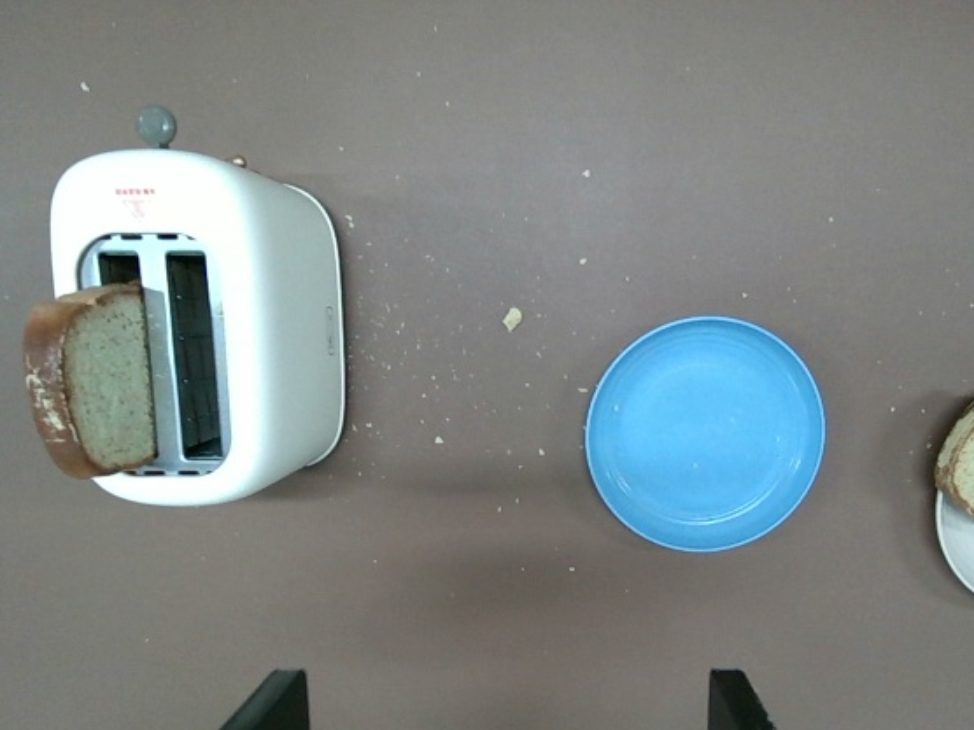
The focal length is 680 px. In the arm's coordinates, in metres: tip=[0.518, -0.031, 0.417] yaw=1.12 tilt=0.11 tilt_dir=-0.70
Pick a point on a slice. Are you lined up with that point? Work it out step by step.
Slice: at (86, 359)
Going straight down, the gripper lands at: (555, 404)
Error right in the picture ≈ -0.247 m
Error up in the picture ≈ 0.063 m
Picture right, in the arm's axes = (cos(yaw), sin(yaw)) = (cos(1.12), sin(1.12)) = (0.436, 0.900)
Picture up, in the arm's axes = (-sin(yaw), cos(yaw)) = (-0.900, 0.436)
Move = error right * picture right + error up * picture up = -0.247 * (0.436, 0.900) + 0.063 * (-0.900, 0.436) = (-0.164, -0.195) m
Goal = tip + move = (0.518, -0.031) + (-0.164, -0.195) = (0.354, -0.226) m
Length of the move = sqrt((-0.164)^2 + (-0.195)^2) = 0.255 m
Lined up (within 0.02 m)? 0.255 >= 0.02, so no
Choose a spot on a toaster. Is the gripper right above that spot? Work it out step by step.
Toaster: at (230, 249)
Going straight down, the gripper lands at: (555, 404)
Error right in the picture ≈ -0.189 m
Error up in the picture ≈ 0.123 m
Picture right, in the arm's axes = (cos(yaw), sin(yaw)) = (cos(1.12), sin(1.12)) = (0.436, 0.900)
Picture up, in the arm's axes = (-sin(yaw), cos(yaw)) = (-0.900, 0.436)
Move = error right * picture right + error up * picture up = -0.189 * (0.436, 0.900) + 0.123 * (-0.900, 0.436) = (-0.193, -0.116) m
Goal = tip + move = (0.518, -0.031) + (-0.193, -0.116) = (0.325, -0.147) m
Length of the move = sqrt((-0.193)^2 + (-0.116)^2) = 0.225 m
Lined up (within 0.02 m)? 0.225 >= 0.02, so no
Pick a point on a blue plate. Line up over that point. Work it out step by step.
Blue plate: at (706, 419)
Going straight down, the gripper lands at: (555, 404)
Error right in the picture ≈ 0.128 m
Error up in the picture ≈ -0.014 m
Picture right, in the arm's axes = (cos(yaw), sin(yaw)) = (cos(1.12), sin(1.12)) = (0.436, 0.900)
Picture up, in the arm's axes = (-sin(yaw), cos(yaw)) = (-0.900, 0.436)
Move = error right * picture right + error up * picture up = 0.128 * (0.436, 0.900) + (-0.014) * (-0.900, 0.436) = (0.068, 0.109) m
Goal = tip + move = (0.518, -0.031) + (0.068, 0.109) = (0.586, 0.078) m
Length of the move = sqrt(0.068^2 + 0.109^2) = 0.128 m
Lined up to begin with (within 0.02 m)? 0.128 >= 0.02, so no
